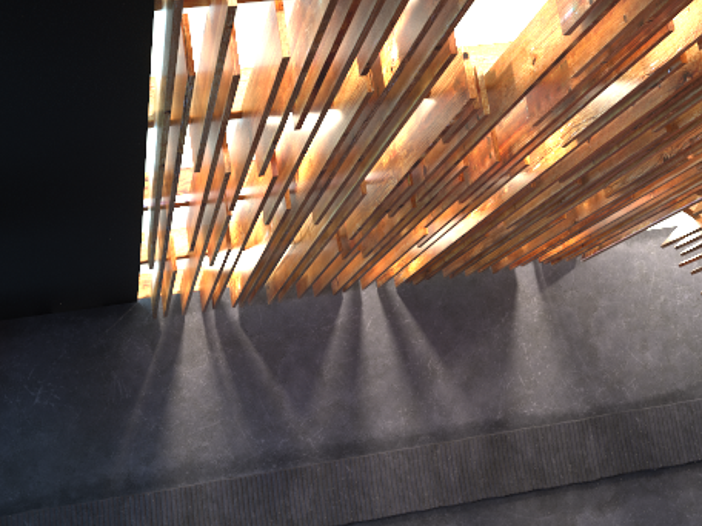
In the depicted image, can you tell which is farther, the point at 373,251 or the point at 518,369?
the point at 518,369

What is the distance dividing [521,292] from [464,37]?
14.4ft

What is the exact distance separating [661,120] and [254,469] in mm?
5089

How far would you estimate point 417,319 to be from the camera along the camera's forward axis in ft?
33.9

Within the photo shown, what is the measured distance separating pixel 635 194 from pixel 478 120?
287cm

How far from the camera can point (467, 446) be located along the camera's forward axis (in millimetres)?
10213

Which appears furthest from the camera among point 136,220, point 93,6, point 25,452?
point 25,452

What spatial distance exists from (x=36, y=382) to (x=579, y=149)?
196 inches

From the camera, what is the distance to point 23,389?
32.2 feet

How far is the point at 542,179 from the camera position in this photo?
698cm

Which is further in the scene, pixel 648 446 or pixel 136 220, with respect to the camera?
pixel 648 446

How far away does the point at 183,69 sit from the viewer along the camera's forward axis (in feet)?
13.9

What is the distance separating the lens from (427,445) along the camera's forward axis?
33.4 ft

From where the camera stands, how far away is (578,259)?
34.8 ft

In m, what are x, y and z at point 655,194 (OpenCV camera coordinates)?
(1.81, -0.41, 8.01)

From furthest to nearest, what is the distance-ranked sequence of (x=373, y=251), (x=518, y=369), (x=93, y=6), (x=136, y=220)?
(x=518, y=369) > (x=373, y=251) > (x=136, y=220) > (x=93, y=6)

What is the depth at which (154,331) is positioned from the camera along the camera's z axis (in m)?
10.0

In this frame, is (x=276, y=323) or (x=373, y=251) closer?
(x=373, y=251)

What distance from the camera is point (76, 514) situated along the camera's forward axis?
9.72 m

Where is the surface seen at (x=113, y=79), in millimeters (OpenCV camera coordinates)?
(-777, -601, 4404)

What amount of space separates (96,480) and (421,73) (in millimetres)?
6084

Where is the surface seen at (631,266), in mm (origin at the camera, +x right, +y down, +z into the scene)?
(2216, 28, 10670)

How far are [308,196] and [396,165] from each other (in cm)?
43
